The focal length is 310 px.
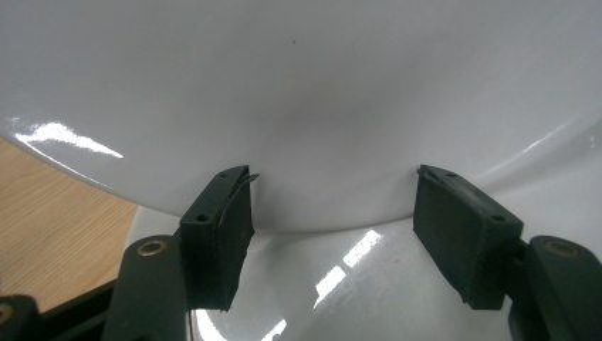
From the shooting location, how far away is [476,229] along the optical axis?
69 mm

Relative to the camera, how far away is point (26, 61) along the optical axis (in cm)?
8.2

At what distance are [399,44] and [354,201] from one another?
1.92 inches

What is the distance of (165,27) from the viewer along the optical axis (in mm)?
86

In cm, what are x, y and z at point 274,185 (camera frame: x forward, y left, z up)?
(10.0, 0.9, -0.5)

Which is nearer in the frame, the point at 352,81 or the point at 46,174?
the point at 352,81

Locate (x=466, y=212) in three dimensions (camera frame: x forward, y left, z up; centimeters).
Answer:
(7.2, -3.9, -1.0)

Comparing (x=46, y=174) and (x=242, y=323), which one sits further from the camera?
(x=46, y=174)

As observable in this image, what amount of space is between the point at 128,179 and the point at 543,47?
133 mm

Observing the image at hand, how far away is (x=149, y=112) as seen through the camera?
0.091 m

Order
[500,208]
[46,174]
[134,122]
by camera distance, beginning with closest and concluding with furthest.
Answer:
[500,208]
[134,122]
[46,174]

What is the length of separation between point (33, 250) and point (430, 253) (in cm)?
19.2

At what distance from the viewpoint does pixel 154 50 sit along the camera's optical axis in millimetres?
88

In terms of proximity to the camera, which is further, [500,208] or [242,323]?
[242,323]

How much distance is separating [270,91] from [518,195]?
82mm

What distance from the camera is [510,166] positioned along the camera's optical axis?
0.095 m

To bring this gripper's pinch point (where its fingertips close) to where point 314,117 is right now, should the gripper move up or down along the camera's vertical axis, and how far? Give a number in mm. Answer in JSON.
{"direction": "up", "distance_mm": 24}

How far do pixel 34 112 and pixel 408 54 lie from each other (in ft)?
0.349

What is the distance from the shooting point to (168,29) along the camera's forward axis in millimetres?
86

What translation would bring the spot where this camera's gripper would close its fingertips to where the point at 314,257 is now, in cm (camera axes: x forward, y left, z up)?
(0.4, 0.5, -2.6)

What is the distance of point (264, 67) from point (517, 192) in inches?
3.39

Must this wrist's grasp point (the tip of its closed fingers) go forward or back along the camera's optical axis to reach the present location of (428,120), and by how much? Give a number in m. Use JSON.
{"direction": "back", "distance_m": 0.017}

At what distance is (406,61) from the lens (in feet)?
0.298

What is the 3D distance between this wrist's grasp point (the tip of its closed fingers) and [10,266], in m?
0.171

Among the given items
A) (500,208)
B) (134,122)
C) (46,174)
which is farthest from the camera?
(46,174)

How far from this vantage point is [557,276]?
0.055 m

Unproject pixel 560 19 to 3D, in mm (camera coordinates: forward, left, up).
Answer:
(93, -79, 46)
